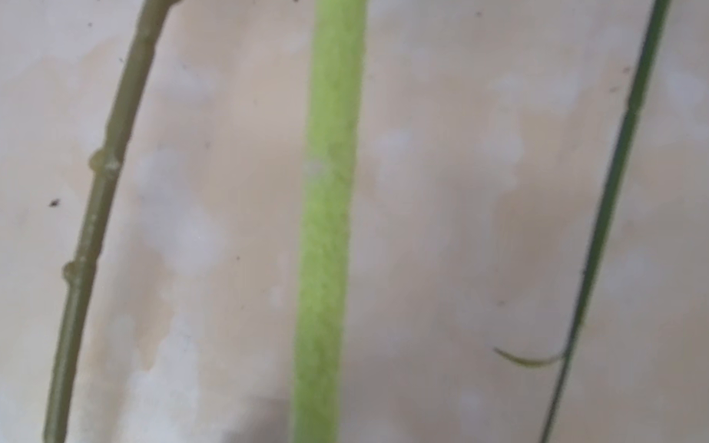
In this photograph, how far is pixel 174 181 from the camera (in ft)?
0.332

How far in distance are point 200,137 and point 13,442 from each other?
73mm

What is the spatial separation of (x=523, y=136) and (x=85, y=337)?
9.4 cm

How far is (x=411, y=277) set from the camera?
0.326 feet

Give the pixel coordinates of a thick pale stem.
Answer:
(331, 155)

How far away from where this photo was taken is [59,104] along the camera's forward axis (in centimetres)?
10.3

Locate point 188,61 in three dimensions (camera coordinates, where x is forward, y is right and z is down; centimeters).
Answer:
(10.2, -3.4, -3.0)

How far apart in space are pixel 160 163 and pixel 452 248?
0.197 ft

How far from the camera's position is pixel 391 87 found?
3.93 inches

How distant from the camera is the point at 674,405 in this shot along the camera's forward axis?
9.8 cm

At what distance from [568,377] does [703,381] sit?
0.022m

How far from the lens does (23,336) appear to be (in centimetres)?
10.2

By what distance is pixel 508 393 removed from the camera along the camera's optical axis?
0.323 feet

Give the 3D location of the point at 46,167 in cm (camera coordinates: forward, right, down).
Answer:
(10.2, -6.5, -1.1)

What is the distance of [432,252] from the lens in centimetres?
9.9
